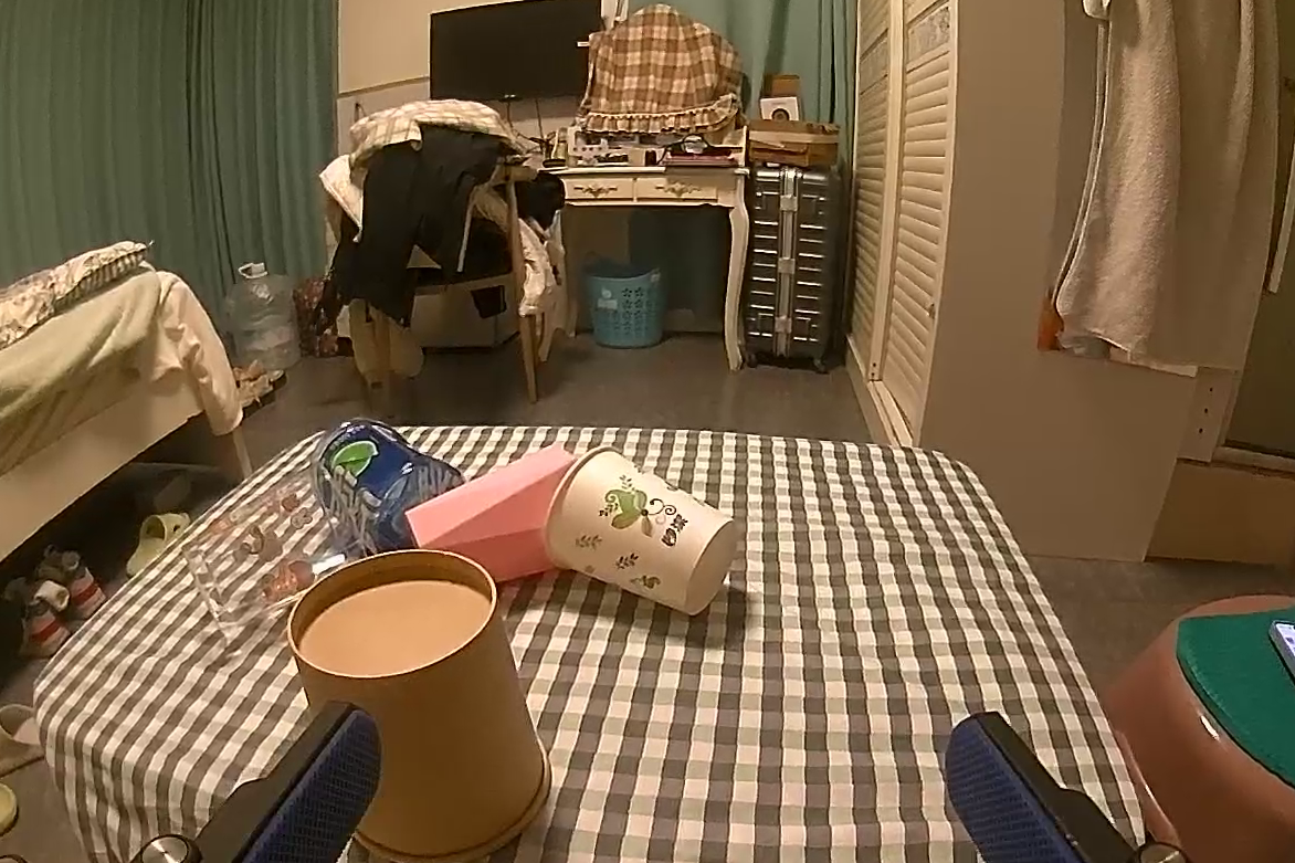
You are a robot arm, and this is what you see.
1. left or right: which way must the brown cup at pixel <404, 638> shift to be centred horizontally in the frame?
Right.
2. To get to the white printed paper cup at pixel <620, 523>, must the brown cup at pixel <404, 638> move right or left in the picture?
Right.
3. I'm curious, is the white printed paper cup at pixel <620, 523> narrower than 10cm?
Yes.
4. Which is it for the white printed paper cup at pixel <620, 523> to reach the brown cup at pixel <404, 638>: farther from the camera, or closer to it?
Closer.
